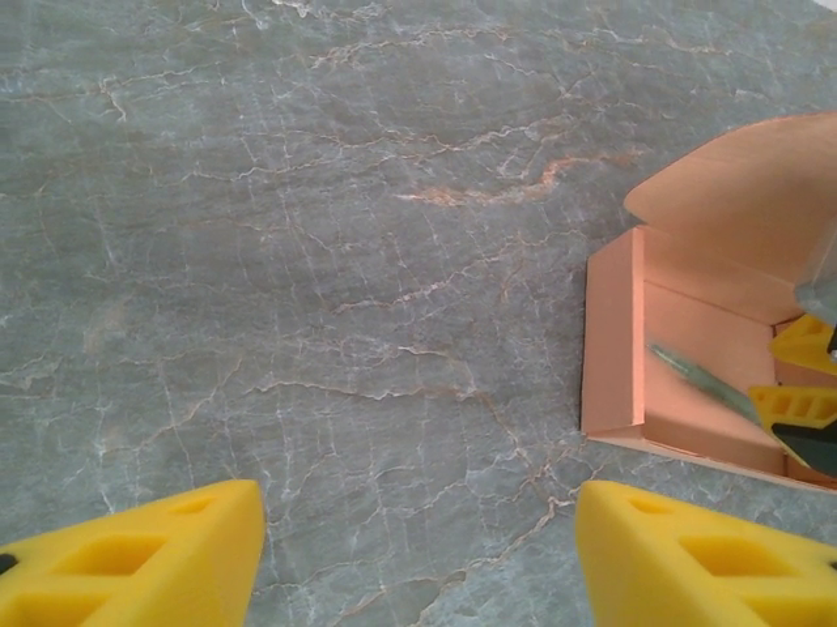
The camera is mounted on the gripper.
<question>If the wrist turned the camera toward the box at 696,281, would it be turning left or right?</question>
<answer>right</answer>
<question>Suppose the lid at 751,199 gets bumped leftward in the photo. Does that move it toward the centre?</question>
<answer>yes</answer>
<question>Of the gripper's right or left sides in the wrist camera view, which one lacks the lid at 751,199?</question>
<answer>left</answer>
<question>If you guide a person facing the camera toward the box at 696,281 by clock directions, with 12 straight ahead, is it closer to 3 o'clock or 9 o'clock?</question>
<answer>9 o'clock</answer>
